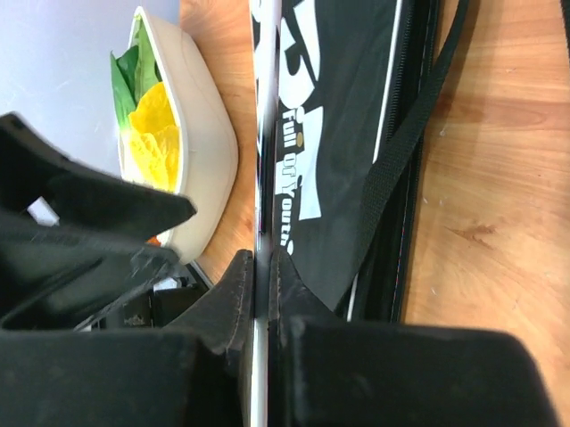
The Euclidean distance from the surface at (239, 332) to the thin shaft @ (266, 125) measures 82 mm.
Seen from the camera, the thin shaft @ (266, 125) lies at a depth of 134 mm.
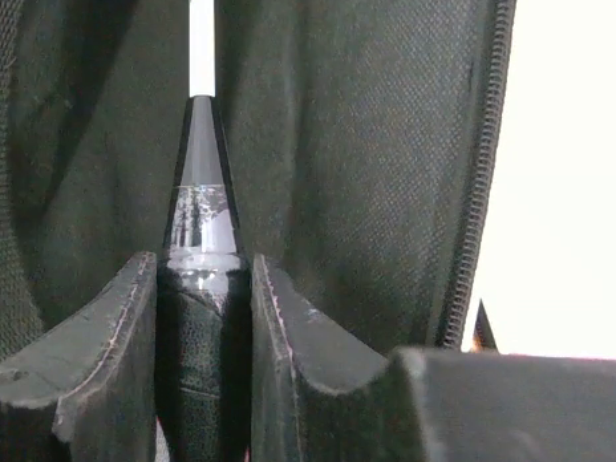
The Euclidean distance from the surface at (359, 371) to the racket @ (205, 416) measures 62 mm.
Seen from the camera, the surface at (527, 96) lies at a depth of 254 mm.
